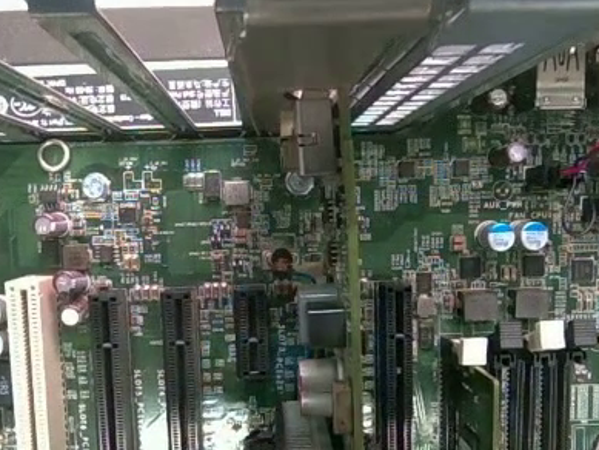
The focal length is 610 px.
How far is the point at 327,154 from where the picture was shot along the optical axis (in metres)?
0.125

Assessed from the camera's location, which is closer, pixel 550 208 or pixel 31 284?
pixel 31 284

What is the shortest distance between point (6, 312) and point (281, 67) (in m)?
0.116

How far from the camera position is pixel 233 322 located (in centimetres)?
17.5

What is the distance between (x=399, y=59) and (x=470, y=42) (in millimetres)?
15

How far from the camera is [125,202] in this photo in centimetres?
17.2

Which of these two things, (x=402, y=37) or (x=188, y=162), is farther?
(x=188, y=162)

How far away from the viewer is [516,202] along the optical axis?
18.0 centimetres

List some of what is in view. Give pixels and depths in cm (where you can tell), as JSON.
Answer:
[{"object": "gpu", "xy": [347, 353]}, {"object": "motherboard", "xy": [168, 219], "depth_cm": 17.3}]

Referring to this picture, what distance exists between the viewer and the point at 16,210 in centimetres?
17.0

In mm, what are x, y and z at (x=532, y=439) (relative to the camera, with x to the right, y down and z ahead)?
(69, 64, 179)

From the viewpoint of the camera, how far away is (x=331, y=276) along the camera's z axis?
17.5cm

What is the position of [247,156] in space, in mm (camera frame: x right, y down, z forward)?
(-15, -19, 174)

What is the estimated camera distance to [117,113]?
17.3 centimetres

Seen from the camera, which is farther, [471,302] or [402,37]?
[471,302]

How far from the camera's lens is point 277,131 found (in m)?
0.167

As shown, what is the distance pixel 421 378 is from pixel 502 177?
2.49 inches

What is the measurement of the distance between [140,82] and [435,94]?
5.6cm
